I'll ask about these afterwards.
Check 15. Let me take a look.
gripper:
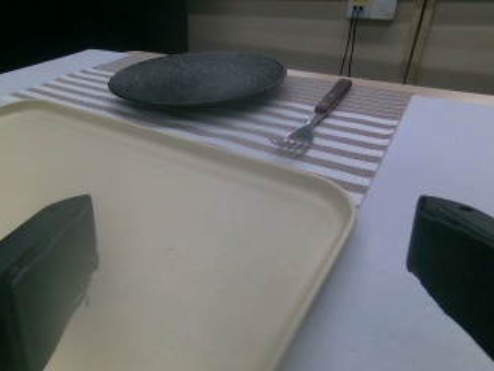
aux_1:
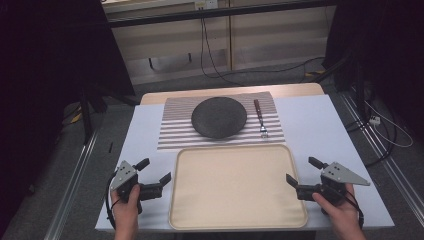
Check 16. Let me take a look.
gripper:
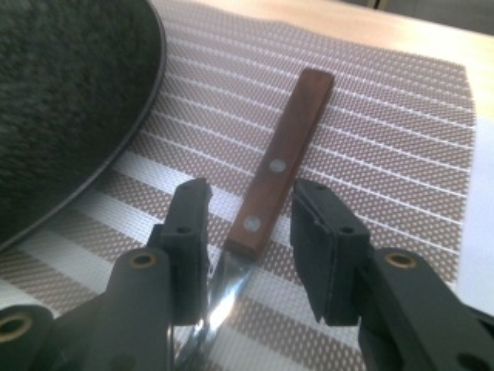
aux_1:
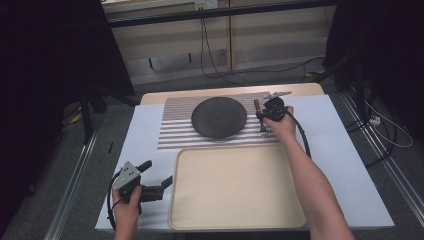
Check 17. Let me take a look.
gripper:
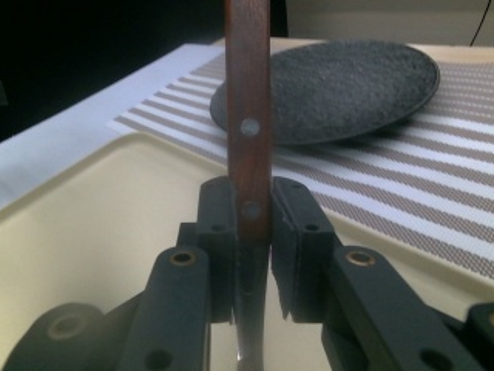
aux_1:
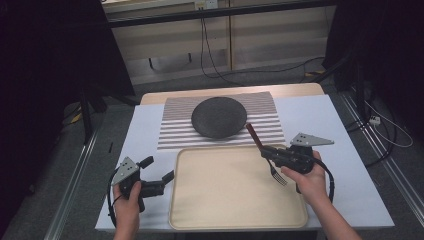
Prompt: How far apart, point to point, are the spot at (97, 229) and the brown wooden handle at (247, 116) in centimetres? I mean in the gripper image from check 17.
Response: Approx. 21.6cm

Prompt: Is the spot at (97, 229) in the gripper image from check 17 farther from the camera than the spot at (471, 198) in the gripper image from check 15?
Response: Yes

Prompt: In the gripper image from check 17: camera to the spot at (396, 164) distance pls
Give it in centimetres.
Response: Approx. 25.1cm

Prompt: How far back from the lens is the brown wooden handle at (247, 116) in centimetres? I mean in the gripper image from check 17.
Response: Approx. 8.9cm

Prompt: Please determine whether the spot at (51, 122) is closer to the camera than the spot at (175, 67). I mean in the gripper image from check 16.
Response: Yes

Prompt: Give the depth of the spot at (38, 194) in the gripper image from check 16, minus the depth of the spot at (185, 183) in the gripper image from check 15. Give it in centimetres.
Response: -12.3cm

